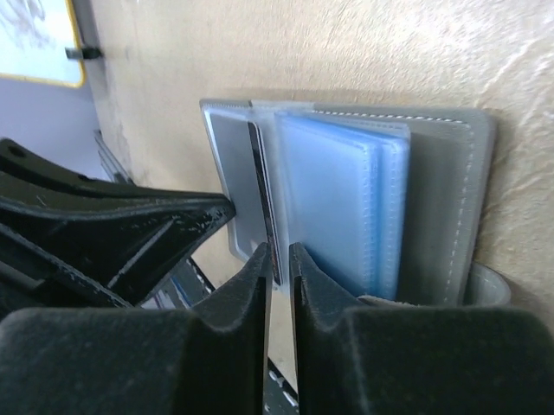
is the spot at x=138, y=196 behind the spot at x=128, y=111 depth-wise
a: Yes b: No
b: No

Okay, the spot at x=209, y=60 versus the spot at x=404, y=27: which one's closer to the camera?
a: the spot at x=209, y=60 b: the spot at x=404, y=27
b: the spot at x=404, y=27

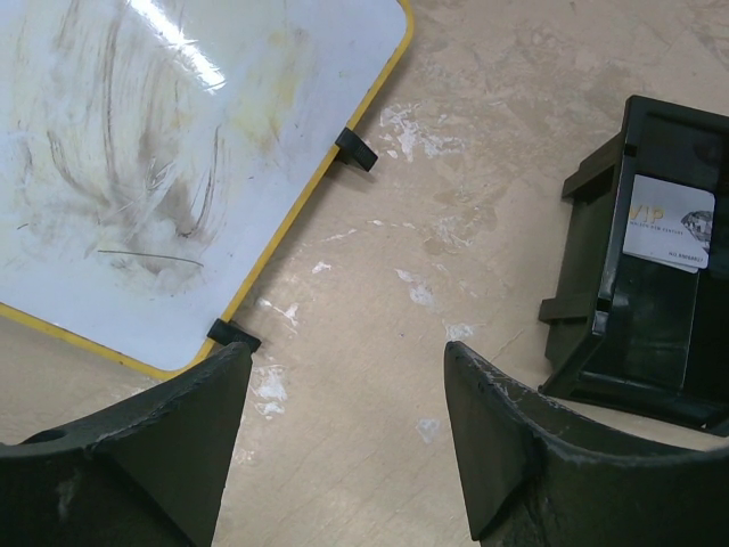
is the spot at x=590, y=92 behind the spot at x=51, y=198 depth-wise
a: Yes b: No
a: Yes

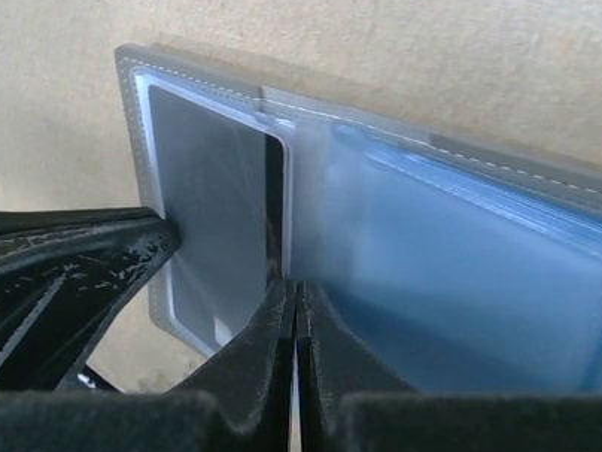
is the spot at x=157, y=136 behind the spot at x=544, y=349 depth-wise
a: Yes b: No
a: Yes

